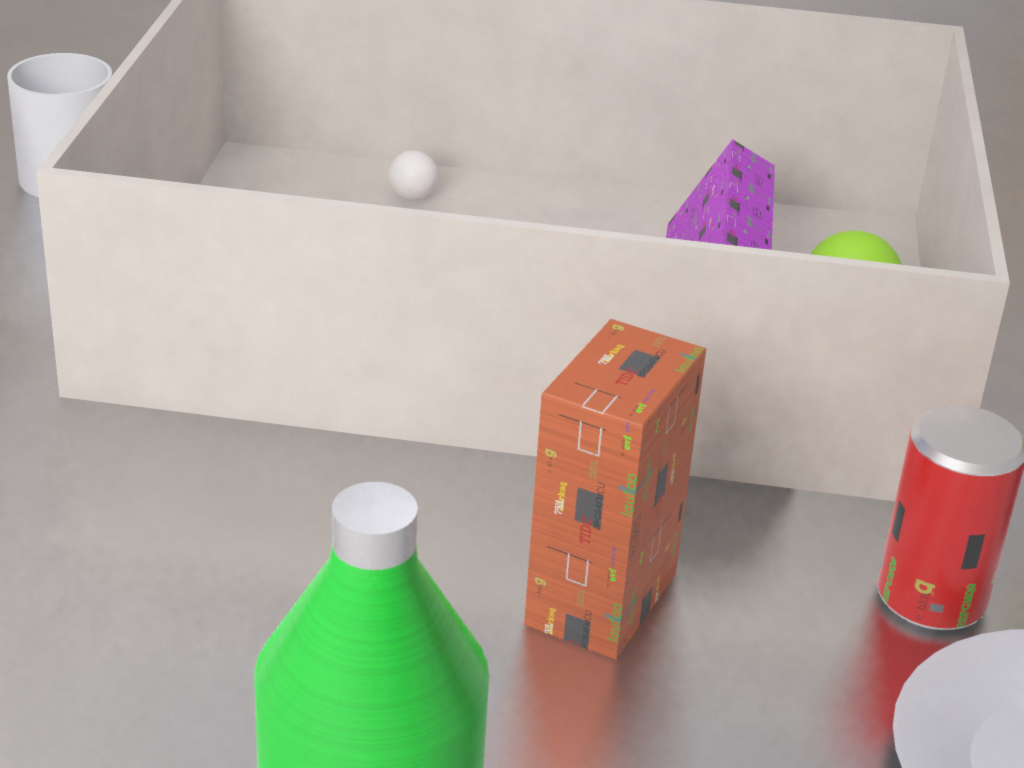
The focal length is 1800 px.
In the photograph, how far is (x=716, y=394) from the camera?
1.146 meters

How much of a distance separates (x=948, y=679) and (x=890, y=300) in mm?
231

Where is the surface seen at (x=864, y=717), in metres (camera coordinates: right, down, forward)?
(0.196, 0.186, 1.004)

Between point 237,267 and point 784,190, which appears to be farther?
point 784,190

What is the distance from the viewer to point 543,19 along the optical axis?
1441mm

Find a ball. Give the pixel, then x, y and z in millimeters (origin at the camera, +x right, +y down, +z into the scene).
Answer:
(413, 175), at (-79, -167, 1447)

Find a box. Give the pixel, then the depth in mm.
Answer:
(611,485), 969 mm

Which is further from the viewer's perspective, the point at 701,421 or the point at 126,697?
the point at 701,421

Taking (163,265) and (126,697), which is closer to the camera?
(126,697)

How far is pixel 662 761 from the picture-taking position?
3.175ft

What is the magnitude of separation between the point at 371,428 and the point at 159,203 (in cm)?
20.4

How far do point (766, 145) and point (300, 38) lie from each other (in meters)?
0.392

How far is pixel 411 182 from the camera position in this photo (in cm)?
144.8

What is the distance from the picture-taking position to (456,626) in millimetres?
664

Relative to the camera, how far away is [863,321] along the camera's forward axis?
3.616 ft

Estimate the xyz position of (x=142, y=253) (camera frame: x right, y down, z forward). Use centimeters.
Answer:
(-23.5, -8.3, 114.7)

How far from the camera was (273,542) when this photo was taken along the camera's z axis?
1103mm

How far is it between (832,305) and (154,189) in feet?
1.392

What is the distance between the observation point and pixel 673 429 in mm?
995
